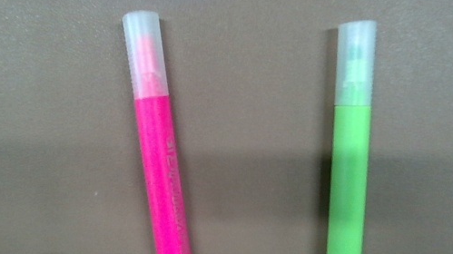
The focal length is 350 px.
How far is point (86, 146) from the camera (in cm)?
16.1
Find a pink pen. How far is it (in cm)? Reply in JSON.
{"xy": [140, 24], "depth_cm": 14.4}
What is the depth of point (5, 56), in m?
0.15
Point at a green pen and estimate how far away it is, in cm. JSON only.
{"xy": [356, 48], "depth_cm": 14.8}
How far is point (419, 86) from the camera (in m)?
0.16
